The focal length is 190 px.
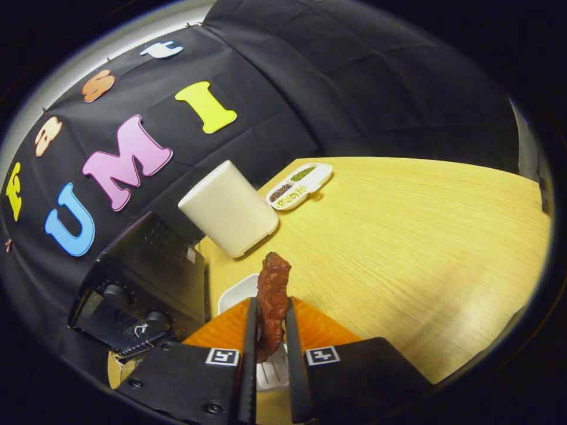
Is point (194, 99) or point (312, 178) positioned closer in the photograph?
point (312, 178)

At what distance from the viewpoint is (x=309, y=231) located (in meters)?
0.288

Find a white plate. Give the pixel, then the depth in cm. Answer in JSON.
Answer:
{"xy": [234, 293], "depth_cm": 19.8}

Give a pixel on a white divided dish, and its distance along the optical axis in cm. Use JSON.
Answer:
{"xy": [299, 185], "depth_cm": 41.3}

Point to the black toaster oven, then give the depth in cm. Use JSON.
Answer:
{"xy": [144, 277], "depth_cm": 18.6}

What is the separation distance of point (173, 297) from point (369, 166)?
0.409 m

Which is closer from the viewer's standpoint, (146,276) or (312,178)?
(146,276)

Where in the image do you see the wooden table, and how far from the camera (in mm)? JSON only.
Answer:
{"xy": [416, 248], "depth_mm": 156}

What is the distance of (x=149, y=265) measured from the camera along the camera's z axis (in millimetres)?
213

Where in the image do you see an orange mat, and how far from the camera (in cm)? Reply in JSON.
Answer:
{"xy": [319, 330], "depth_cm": 8.5}

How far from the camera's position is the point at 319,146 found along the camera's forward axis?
97.2 centimetres

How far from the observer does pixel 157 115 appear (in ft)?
1.955

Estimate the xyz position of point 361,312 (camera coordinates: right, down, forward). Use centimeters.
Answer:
(7.2, 10.1, 14.1)

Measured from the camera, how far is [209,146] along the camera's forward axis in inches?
28.57

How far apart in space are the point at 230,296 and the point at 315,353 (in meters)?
0.162

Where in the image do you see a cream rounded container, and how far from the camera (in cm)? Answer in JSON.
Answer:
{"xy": [229, 208], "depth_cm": 30.8}

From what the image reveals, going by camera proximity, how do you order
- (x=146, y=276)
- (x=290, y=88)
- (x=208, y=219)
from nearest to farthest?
1. (x=146, y=276)
2. (x=208, y=219)
3. (x=290, y=88)

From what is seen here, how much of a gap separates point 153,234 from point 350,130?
2.811 ft

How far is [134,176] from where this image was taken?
60.0 cm

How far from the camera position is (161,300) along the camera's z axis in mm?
182

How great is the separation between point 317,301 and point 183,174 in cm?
73.5

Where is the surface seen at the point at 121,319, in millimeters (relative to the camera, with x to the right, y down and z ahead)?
(-423, 322, 292)

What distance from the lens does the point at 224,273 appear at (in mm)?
338
